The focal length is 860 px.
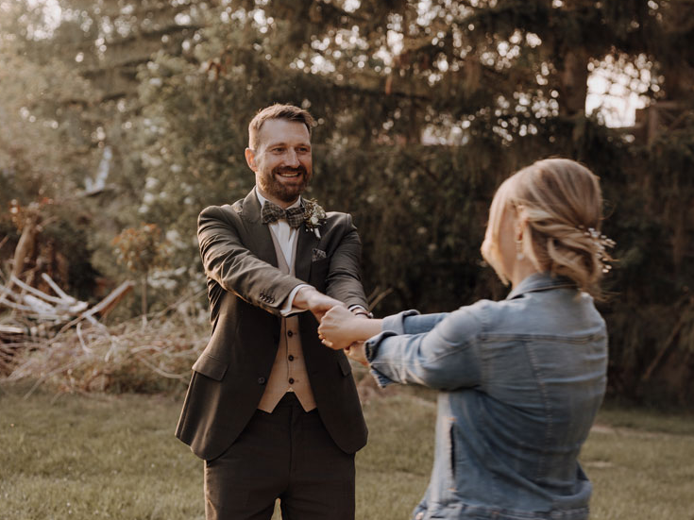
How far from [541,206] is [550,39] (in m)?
8.72

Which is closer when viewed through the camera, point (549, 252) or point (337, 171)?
point (549, 252)

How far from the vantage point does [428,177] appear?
39.1 feet

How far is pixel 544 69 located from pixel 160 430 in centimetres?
739

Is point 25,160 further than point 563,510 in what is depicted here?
Yes

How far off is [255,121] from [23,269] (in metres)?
11.2

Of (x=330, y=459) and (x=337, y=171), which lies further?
(x=337, y=171)

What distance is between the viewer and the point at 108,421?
7.84 m

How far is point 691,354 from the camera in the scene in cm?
1247

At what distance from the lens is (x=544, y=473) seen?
1972 millimetres

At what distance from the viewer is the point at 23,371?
921cm

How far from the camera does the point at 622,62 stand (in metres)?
12.2

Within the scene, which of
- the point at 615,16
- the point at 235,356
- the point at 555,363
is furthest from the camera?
the point at 615,16

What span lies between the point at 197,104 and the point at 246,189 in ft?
6.76

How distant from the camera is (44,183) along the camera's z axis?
18904mm

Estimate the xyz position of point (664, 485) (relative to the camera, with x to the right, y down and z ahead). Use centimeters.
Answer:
(266, 189, 707)

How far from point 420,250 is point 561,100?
3155mm

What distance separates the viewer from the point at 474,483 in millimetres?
1984

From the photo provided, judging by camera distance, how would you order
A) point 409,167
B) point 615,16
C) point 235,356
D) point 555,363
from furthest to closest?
point 409,167 → point 615,16 → point 235,356 → point 555,363

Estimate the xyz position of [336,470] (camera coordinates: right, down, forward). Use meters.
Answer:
(-0.04, 0.74, 3.01)

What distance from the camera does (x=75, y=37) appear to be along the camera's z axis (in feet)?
82.6

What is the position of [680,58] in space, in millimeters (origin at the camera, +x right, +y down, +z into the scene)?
(4131, -2493, 10542)

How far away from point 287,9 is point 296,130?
26.6 ft
